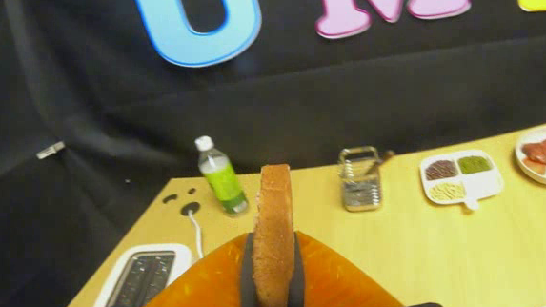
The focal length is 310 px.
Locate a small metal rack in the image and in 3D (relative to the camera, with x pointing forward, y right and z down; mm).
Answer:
[360,178], at (579, 166, 58)

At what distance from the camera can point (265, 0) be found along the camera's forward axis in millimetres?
567

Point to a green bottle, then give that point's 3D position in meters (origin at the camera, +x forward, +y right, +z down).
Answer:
(222, 174), at (0.609, -0.099, 0.050)

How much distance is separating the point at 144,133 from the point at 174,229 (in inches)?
13.71

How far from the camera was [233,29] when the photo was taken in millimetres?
615

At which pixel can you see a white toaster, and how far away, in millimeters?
(141, 279), 330 millimeters

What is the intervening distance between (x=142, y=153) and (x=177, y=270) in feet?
2.093

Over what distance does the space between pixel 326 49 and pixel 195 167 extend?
1.711 ft

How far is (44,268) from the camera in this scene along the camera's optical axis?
69.6 cm

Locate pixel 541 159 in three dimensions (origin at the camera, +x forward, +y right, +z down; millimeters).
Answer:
(436, 513, 40)

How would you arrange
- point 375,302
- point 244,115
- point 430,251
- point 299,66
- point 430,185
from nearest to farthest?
point 375,302 < point 430,251 < point 430,185 < point 299,66 < point 244,115

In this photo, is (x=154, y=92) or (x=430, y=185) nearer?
(x=430, y=185)

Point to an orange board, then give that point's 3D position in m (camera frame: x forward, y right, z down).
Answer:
(340,284), at (0.101, 0.023, 0.054)

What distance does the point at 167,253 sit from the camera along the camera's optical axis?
0.371m

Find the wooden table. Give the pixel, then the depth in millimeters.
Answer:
[515,240], 362 millimeters

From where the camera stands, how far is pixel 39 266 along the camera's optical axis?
68.4 cm

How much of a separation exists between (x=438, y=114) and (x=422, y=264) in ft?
1.326

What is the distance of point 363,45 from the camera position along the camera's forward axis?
586mm

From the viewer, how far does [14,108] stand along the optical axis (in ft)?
2.323

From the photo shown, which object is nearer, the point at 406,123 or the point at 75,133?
the point at 406,123

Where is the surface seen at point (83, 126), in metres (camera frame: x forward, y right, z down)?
(0.850, -0.595, -0.076)

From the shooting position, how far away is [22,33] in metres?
0.691
